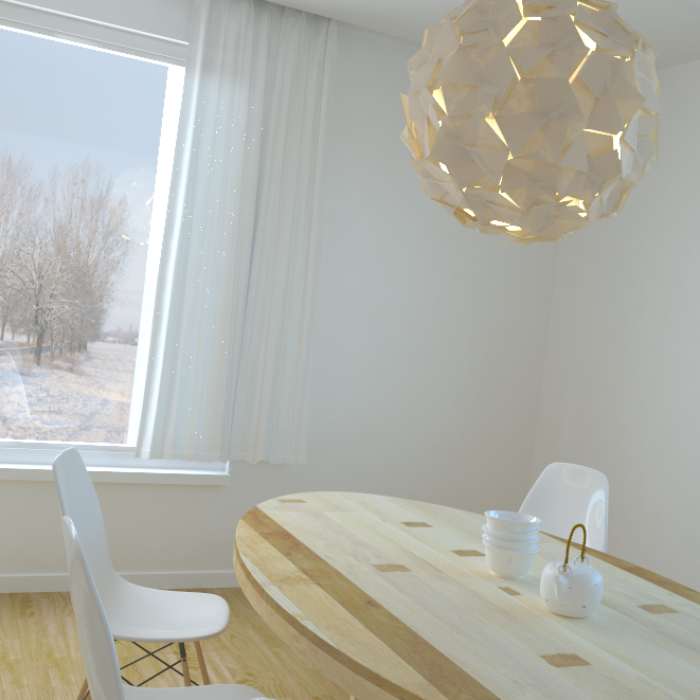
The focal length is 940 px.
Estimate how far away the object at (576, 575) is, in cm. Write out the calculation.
Edge pixels: (578, 523), (578, 618)
True size ≈ 22.4 cm
Size in the image = 618 - 523 = 95 px
Distance from the camera = focal length · true size / size in the image = 940 · 22.4 / 95 = 221.6 cm
